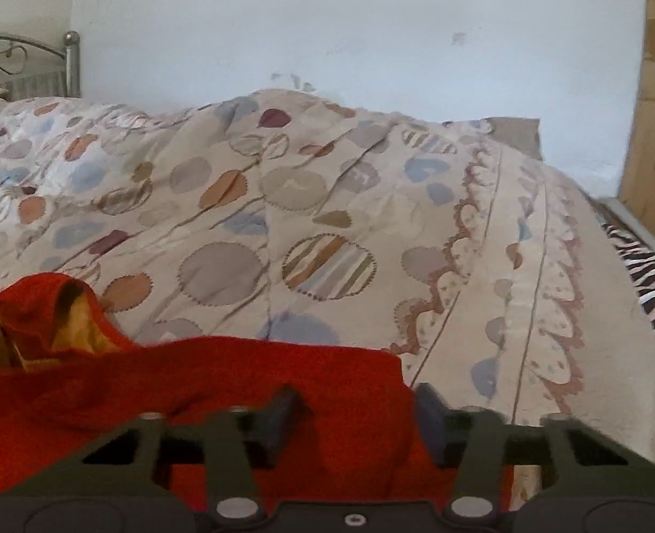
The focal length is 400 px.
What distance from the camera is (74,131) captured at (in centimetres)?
55.6

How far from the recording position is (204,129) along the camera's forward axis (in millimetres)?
515

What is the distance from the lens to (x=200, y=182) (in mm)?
452

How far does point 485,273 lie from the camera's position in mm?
327

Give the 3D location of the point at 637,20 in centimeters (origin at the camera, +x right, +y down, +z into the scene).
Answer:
(95.4, -82.1, 79.5)

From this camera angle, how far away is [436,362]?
9.72 inches

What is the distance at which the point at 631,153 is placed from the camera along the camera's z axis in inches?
37.89

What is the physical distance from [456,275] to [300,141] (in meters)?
0.281

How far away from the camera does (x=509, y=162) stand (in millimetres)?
490

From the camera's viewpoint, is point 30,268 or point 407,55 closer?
point 30,268

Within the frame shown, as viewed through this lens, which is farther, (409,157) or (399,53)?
(399,53)

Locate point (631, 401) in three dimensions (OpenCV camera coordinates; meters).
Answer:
(0.217, 0.093, 0.213)

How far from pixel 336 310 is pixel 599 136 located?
1214 millimetres

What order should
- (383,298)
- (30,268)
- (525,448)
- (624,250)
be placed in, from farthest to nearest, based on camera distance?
(624,250), (30,268), (383,298), (525,448)

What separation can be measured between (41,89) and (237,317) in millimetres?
1839

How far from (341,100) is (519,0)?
0.688 metres

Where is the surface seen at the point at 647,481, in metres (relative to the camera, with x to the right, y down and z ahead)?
(0.057, 0.038, 0.046)

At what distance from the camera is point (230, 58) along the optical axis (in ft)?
4.282

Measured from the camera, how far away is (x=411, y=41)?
1.109 meters

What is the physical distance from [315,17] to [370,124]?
888 mm

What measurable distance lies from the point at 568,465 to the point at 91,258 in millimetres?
406

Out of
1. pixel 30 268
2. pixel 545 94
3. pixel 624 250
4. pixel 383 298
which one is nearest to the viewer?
pixel 383 298
